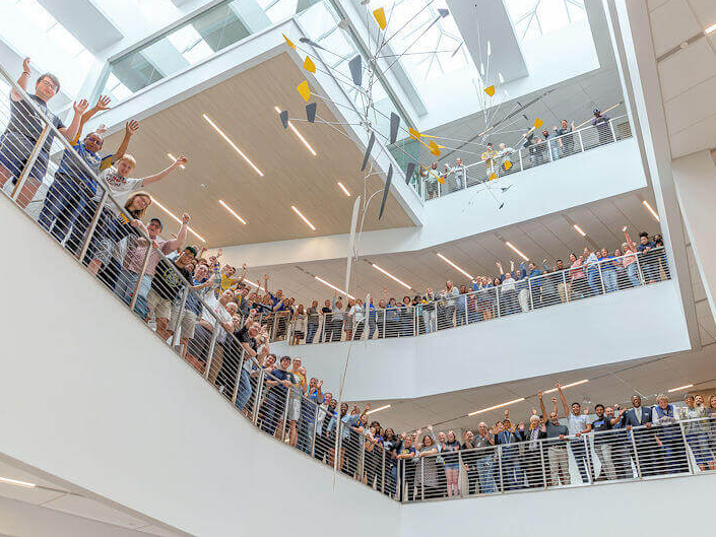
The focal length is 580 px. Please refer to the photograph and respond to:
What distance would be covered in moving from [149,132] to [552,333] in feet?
28.8

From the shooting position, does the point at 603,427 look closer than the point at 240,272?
Yes

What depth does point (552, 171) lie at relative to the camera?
1246 centimetres

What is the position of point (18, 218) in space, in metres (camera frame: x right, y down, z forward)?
(-2.29, -0.34, 3.95)

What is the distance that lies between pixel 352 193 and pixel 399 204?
1083mm

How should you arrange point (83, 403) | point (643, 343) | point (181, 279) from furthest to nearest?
point (643, 343) → point (181, 279) → point (83, 403)

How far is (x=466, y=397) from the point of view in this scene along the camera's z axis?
12069mm

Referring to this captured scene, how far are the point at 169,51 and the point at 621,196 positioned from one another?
934 centimetres

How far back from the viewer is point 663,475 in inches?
303

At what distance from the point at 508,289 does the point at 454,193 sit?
306 centimetres

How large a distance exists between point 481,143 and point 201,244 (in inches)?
313

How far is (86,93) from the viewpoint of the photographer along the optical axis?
12.1 meters

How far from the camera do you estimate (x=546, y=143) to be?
506 inches

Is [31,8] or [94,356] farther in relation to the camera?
[31,8]

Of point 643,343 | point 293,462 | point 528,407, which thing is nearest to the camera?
point 293,462

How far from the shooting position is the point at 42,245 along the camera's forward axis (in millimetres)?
4155

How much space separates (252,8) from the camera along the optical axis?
34.6 feet

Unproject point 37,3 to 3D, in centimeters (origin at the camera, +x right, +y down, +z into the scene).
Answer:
(-792, -655, 1443)

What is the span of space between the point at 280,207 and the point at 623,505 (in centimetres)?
927

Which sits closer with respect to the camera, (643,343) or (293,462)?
(293,462)

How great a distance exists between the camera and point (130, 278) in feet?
17.2

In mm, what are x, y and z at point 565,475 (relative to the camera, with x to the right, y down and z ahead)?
(2985, 2984, 8352)

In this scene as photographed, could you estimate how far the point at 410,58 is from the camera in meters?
15.8
